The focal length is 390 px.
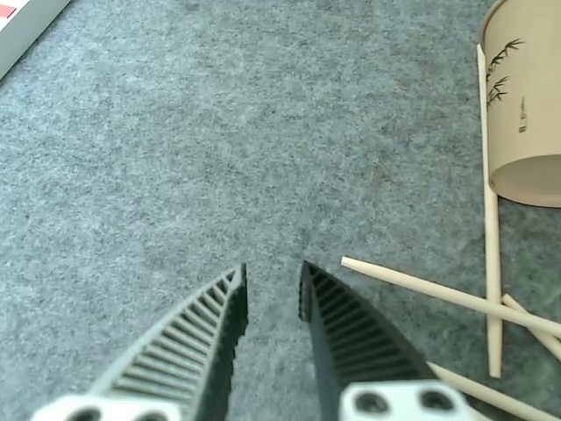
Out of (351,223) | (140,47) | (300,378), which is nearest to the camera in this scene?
(300,378)

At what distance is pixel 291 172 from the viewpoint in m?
0.215

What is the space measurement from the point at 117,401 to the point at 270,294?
0.379 feet

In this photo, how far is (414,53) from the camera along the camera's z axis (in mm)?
245

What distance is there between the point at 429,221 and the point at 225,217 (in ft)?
0.337

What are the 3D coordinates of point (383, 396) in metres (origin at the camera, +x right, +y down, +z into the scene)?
(0.019, 0.034, 0.073)

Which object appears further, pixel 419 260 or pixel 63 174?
pixel 63 174

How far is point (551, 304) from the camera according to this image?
0.175m

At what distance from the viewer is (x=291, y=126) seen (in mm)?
228

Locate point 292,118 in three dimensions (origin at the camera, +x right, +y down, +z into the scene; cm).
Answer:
(0.8, -5.4, 23.1)

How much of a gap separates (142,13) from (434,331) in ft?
0.901

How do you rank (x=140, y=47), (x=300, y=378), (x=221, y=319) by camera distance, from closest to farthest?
(x=221, y=319), (x=300, y=378), (x=140, y=47)

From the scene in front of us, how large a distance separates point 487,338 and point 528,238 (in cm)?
5.5

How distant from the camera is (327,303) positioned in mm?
109

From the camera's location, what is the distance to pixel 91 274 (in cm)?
19.9

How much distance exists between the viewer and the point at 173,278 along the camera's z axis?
19.4 centimetres

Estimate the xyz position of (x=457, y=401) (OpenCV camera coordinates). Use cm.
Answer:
(3.3, 3.5, 7.3)

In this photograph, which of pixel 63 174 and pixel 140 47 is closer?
pixel 63 174

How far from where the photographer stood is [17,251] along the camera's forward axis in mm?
209

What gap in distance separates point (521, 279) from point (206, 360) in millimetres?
157

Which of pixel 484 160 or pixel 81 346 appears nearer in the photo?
pixel 81 346

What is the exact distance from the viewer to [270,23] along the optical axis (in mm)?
267

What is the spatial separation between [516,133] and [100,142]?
216mm
